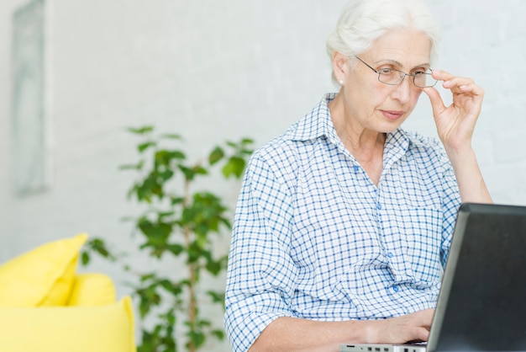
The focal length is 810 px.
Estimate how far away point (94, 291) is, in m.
2.236
